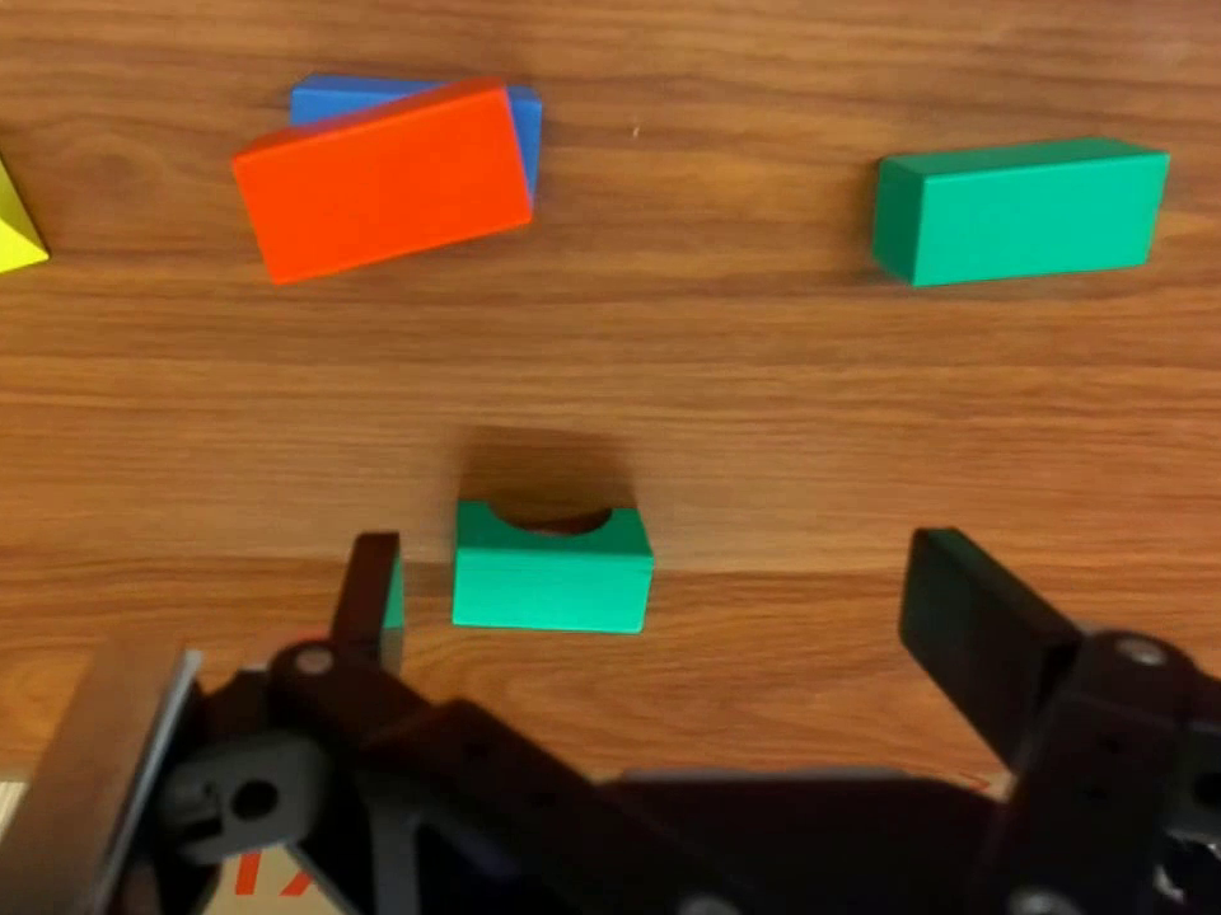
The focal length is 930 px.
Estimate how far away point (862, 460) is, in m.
0.297
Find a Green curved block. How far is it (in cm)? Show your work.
Pixel: (537, 580)
Edges: (454, 562), (651, 572)
Size in the image = √((651 - 454)² + (572 - 562)²) = 197 px
True size ≈ 5.9 cm
Depth = focal length · true size / size in the image = 930 · 5.9 / 197 = 27.9 cm
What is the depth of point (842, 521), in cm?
30.7
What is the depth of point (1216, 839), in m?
0.108
